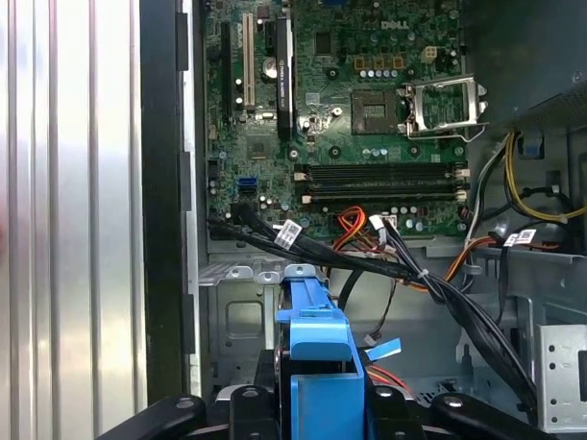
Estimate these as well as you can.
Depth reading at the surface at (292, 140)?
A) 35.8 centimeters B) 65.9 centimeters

A

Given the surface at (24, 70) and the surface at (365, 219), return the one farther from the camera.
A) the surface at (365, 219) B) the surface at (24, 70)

B

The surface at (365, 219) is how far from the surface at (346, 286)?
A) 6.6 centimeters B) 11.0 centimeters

A

